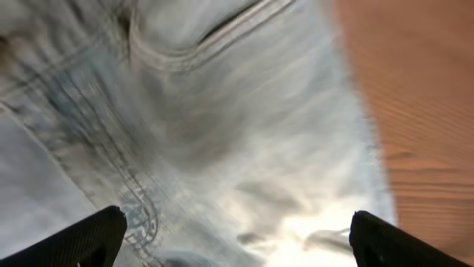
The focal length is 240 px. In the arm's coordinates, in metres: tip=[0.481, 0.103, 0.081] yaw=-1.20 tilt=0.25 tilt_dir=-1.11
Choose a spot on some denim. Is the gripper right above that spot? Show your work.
Denim: at (183, 100)
Going straight down, the gripper lands at: (207, 130)
Offset right in the image ≈ -0.015 m
Offset up in the image ≈ 0.023 m
Image right, in the arm's axes = (cos(yaw), sin(yaw)) = (cos(-1.20), sin(-1.20)) = (0.362, -0.932)
Image up, in the arm's axes = (-sin(yaw), cos(yaw)) = (0.932, 0.362)
Move = offset right × image right + offset up × image up = -0.015 × (0.362, -0.932) + 0.023 × (0.932, 0.362) = (0.016, 0.022) m
Target = tip + move = (0.481, 0.103) + (0.016, 0.022) = (0.497, 0.125) m
Length of the move = √(0.016² + 0.022²) = 0.027 m
Lined up (within 0.02 m)? 0.027 ≥ 0.02, so no
